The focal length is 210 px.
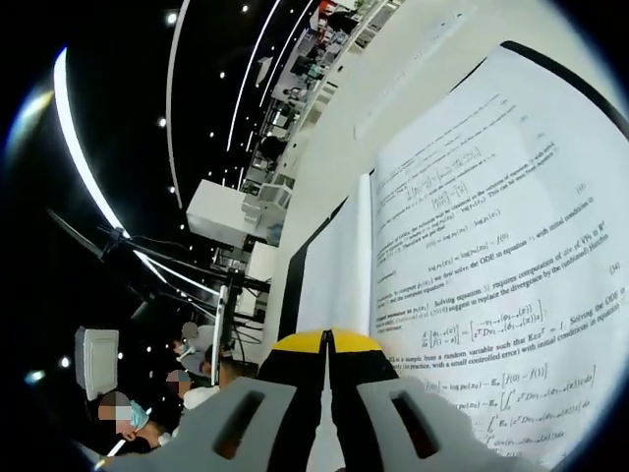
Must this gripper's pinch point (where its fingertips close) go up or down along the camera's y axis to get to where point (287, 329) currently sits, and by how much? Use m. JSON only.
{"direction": "down", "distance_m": 0.086}

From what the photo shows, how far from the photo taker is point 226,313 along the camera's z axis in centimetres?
47.8

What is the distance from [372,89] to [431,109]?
0.800ft

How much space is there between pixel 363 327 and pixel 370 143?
22.0 cm

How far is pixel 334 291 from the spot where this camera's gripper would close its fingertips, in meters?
0.070

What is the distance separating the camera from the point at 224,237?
4.413 m

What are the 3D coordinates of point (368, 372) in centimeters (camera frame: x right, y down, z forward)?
(1.7, 5.1, 6.8)

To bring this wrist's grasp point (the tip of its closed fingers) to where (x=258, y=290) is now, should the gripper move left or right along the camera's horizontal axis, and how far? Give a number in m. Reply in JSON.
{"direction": "left", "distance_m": 0.228}

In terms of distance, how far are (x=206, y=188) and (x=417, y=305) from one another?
512.9cm

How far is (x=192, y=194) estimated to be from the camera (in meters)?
4.038

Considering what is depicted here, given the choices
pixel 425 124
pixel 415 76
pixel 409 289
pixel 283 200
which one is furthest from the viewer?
pixel 283 200

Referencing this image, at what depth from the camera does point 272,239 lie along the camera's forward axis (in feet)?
13.328

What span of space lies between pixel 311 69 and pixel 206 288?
5.797 metres

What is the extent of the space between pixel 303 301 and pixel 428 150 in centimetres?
24.4

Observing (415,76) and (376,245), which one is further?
(415,76)

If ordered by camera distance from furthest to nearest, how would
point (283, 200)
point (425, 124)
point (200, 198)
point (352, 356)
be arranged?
point (200, 198) → point (283, 200) → point (425, 124) → point (352, 356)

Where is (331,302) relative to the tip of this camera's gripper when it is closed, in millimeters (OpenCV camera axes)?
(4, -2, 67)

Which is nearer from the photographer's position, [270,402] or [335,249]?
[270,402]

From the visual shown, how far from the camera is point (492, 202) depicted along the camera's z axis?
69mm

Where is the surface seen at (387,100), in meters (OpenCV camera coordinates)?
(0.088, -0.191, 0.227)

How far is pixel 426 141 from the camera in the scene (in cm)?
12.3

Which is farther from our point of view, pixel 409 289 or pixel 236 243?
pixel 236 243

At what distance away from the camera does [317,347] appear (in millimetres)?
87

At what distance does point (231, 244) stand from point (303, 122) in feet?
11.224

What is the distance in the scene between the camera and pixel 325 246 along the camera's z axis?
26.1cm

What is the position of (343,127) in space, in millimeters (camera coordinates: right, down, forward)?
(44, -242, 395)

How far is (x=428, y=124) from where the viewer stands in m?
0.123
